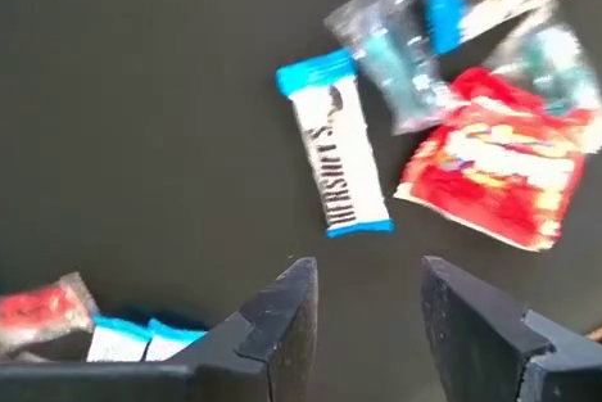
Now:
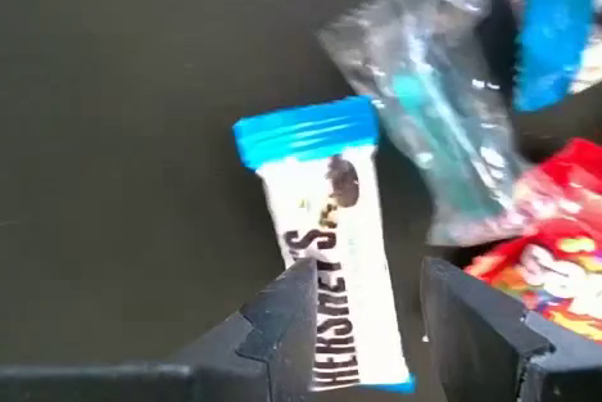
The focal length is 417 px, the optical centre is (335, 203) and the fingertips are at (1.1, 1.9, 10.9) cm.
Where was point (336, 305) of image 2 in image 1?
[335, 170]
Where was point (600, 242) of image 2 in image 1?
[489, 125]
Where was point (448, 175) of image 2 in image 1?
[400, 91]
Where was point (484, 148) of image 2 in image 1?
[419, 75]
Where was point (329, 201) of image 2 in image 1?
[330, 108]
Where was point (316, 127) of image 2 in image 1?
[322, 69]
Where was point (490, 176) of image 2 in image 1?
[423, 90]
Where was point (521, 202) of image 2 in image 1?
[442, 104]
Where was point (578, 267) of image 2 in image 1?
[477, 141]
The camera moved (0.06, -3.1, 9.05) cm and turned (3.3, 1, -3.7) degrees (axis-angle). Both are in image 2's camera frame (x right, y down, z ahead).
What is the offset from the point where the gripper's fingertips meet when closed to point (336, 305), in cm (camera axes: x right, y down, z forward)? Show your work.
In image 1: (335, 170)
Lens distortion: small
Without the rotation = (335, 170) rotated by (-3.3, -1, 3.7) degrees = (329, 194)
Shift in y = 194 - 305 = -111 px
Pixels from centre = 194 - 203 = -9 px
Depth = (focal length * move down - pixels from centre * move ahead) / shift = (417 * (-3.1) - (-9) * 9.05) / (-111) = (-1292.7 - (-81.45)) / (-111) = -1211.25 / (-111) = 10.9 cm
Right of the camera = (x - centre x) * depth / focal length = (336 - 335) * 10.9 / 417 = 0.0 cm
Down from the camera = (y - centre y) * depth / focal length = (305 - 203) * 10.9 / 417 = 2.7 cm
Offset = (right, down, depth) - fingertips = (0.0, 2.7, 10.9) - (1.1, 1.9, 10.9) = (-1.1, 0.8, 0.0) cm
Between the fingers? yes
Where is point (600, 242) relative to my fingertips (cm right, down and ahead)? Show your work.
In image 1: (489, 125)
Lens distortion: small
Without the rotation = (489, 125) rotated by (-3.3, -1, 3.7) degrees = (483, 160)
Shift in x = 483 - 600 = -117 px
Pixels from centre = 483 - 335 = 148 px
Depth = (focal length * move right - pixels from centre * move ahead) / shift = (417 * 0.06 - 148 * 9.05) / (-117) = (25.02 - 1339.4) / (-117) = -1314.38 / (-117) = 11.2 cm
Right of the camera = (x - centre x) * depth / focal length = (600 - 335) * 11.2 / 417 = 7.1 cm
Down from the camera = (y - centre y) * depth / focal length = (242 - 203) * 11.2 / 417 = 1.0 cm
Offset = (right, down, depth) - fingertips = (7.1, 1.0, 11.2) - (1.1, 1.9, 10.9) = (6.0, -0.9, 0.3) cm
Between the fingers? no
